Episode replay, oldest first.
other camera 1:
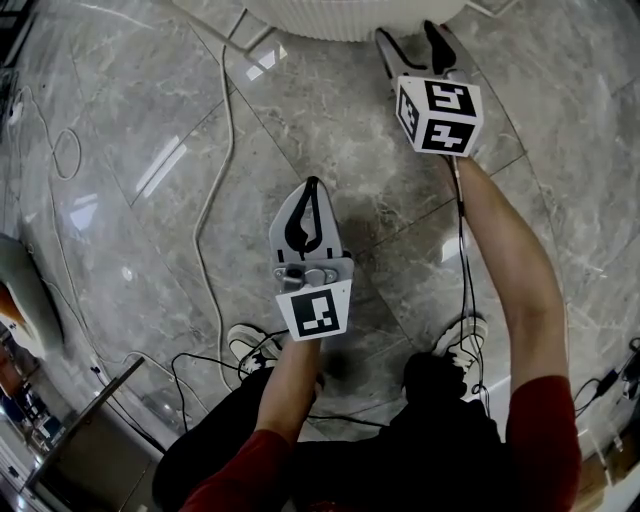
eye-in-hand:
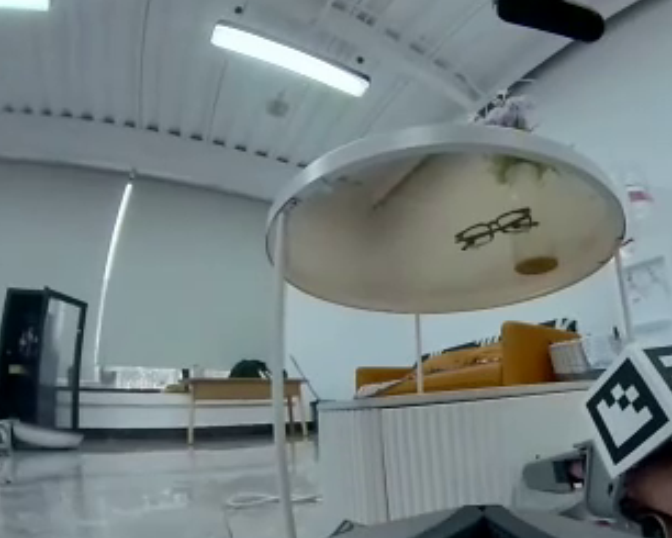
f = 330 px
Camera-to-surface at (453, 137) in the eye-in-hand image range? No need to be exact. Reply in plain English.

Roughly 0.3m.

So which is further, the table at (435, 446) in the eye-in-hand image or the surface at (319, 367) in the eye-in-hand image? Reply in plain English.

The surface at (319, 367) in the eye-in-hand image lies farther out.

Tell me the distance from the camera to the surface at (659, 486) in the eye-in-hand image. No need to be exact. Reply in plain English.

Close to 0.1m.

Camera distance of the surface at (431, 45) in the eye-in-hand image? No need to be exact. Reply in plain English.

It's roughly 2.5m from the lens.

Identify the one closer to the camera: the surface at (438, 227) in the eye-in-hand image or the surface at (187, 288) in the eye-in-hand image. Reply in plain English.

That would be the surface at (438, 227) in the eye-in-hand image.

